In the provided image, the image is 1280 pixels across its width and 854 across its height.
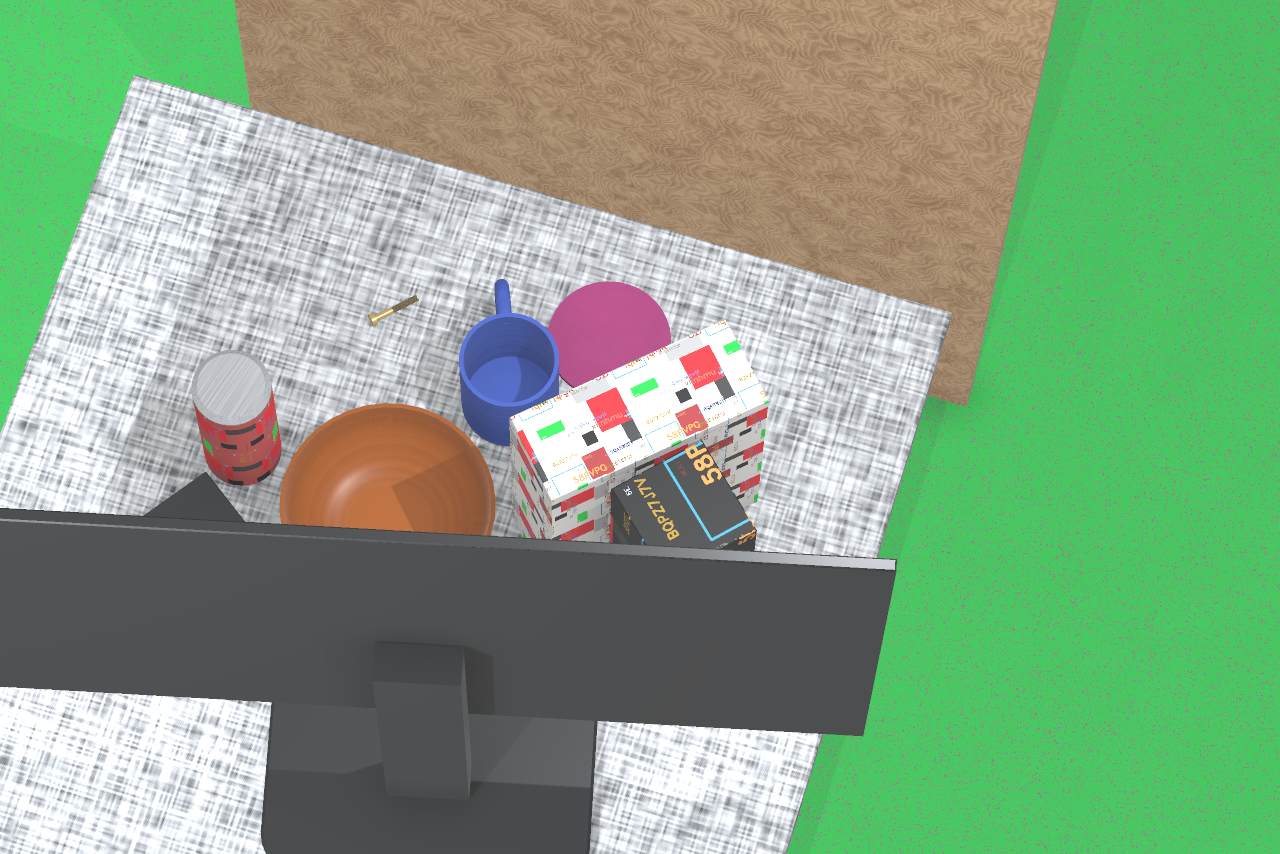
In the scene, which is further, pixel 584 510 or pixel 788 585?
pixel 584 510

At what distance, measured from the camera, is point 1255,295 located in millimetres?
4265

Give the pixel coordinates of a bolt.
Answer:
[391, 310]

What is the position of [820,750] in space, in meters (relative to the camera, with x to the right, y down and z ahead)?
(0.148, 0.265, 4.128)

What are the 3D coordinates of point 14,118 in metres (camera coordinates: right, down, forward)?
(-0.535, -0.264, 4.304)

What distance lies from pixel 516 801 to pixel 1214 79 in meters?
1.249

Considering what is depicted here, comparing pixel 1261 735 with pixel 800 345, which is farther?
pixel 1261 735

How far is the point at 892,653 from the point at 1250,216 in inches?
19.65

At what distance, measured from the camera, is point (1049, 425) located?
4.224 m

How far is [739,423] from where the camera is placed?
3271 millimetres

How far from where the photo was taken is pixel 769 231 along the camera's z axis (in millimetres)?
3997

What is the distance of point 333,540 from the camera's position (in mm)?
2938

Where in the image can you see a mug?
(505, 369)

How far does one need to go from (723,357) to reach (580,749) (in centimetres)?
30.1

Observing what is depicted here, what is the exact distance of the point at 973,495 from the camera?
4.203 meters

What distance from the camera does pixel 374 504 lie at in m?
3.443

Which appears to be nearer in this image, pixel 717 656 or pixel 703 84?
pixel 717 656

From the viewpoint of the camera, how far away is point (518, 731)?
338.4cm

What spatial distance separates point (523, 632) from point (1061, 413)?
1.223 m
